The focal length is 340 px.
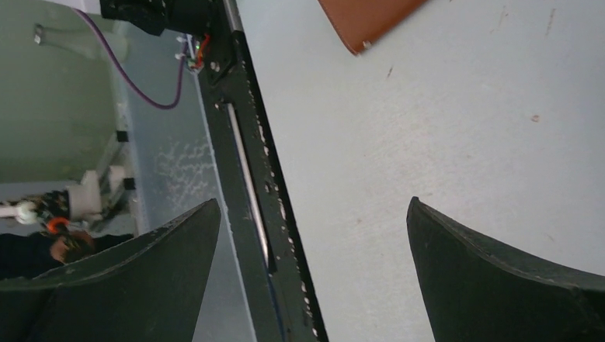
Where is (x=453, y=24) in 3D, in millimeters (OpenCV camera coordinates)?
(109, -106, 236)

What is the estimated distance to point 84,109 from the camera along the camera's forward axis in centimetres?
144.4

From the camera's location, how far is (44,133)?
4.920ft

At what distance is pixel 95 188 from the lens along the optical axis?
991 mm

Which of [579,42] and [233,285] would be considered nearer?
[579,42]

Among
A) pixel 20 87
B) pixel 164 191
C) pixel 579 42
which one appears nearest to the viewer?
pixel 579 42

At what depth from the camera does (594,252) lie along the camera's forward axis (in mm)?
181

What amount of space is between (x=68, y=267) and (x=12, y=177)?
85.07 inches

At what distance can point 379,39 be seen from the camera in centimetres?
28.3

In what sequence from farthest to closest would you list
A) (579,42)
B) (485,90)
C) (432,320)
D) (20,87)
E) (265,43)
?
(20,87) > (265,43) > (485,90) > (579,42) > (432,320)

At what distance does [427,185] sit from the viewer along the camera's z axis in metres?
0.26

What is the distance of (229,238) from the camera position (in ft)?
1.56

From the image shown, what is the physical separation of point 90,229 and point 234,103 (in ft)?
2.75

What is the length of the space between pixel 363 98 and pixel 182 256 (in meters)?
0.23

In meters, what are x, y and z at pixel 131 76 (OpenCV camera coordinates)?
(-0.399, -0.222, 0.794)

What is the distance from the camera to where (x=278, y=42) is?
0.39 metres

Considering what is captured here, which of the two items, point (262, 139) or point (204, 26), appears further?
point (204, 26)

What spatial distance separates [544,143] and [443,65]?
87mm

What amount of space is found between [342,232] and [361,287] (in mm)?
54

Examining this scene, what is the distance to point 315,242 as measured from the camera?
35.3cm

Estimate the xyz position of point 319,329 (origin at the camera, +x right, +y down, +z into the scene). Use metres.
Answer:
(0.018, 0.168, 0.354)

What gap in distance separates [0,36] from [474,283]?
139.5 cm

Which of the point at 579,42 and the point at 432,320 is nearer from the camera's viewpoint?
the point at 432,320
